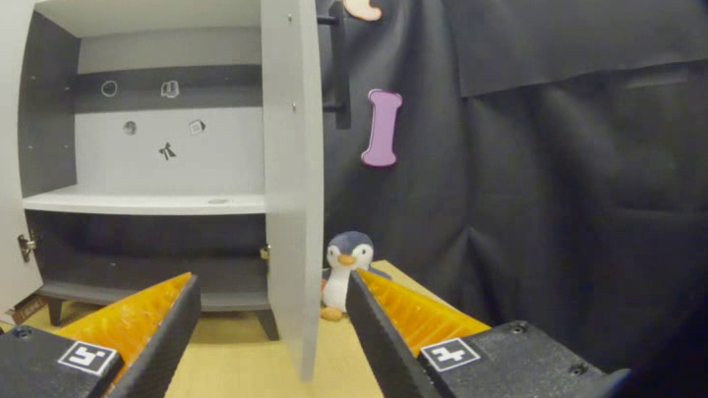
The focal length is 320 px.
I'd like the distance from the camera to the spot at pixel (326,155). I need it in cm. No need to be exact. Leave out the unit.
108

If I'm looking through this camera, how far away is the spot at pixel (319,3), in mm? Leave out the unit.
956

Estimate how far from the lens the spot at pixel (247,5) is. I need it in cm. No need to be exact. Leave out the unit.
52

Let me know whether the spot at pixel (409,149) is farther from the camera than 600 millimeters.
Yep.

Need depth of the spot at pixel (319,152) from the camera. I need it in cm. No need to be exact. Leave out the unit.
26

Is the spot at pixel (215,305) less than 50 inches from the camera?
Yep.

